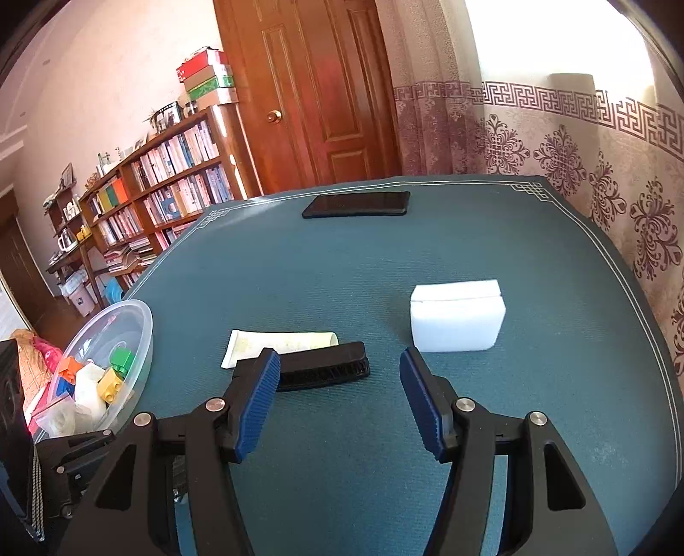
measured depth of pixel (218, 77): 0.837m
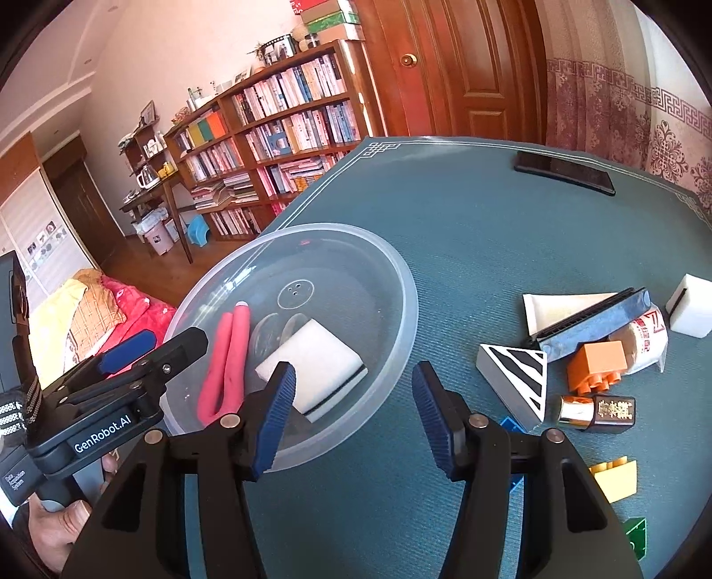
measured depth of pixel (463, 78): 0.806m
